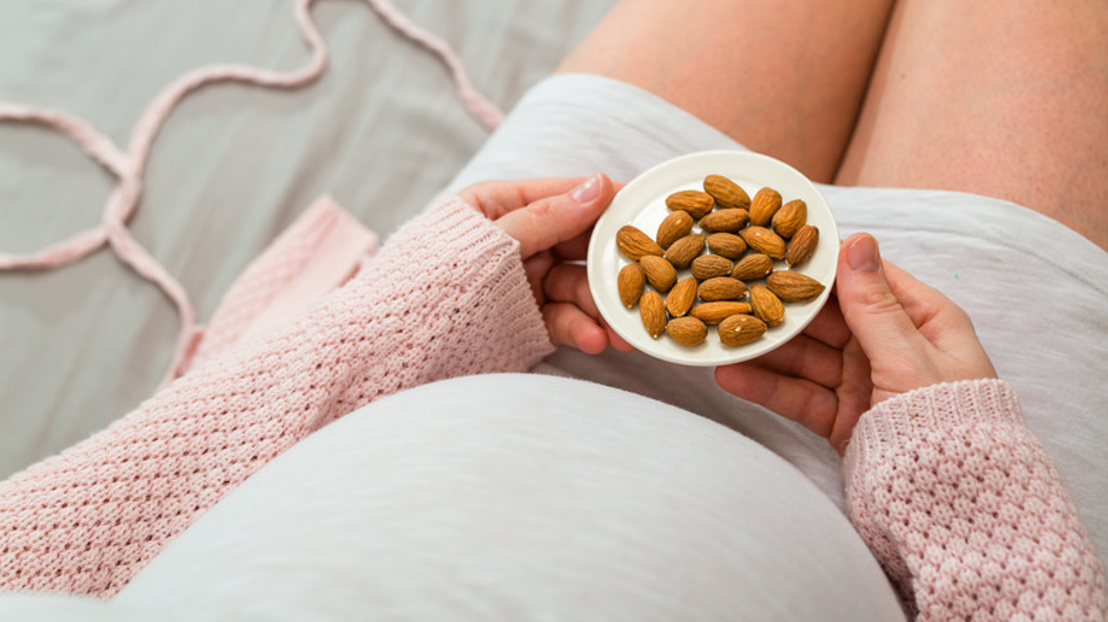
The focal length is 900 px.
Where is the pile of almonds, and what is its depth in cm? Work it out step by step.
Location: (723, 267)
Opposite edges: (620, 293), (818, 235)
Span in the image = sqrt((818 - 620)**2 + (293 - 235)**2) = 206 px
Real span ~ 8.7 cm
Distance from the camera = focal length * real span / span in the image = 900 * 8.7 / 206 = 38.0 cm
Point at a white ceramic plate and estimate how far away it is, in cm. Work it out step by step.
Location: (651, 216)
Opposite edges: (588, 279), (833, 219)
Span in the image = sqrt((833 - 588)**2 + (279 - 219)**2) = 252 px
Real span ~ 10.9 cm
Distance from the camera = focal length * real span / span in the image = 900 * 10.9 / 252 = 38.9 cm
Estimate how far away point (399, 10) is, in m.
0.57
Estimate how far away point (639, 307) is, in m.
0.38
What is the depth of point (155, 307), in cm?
50.0
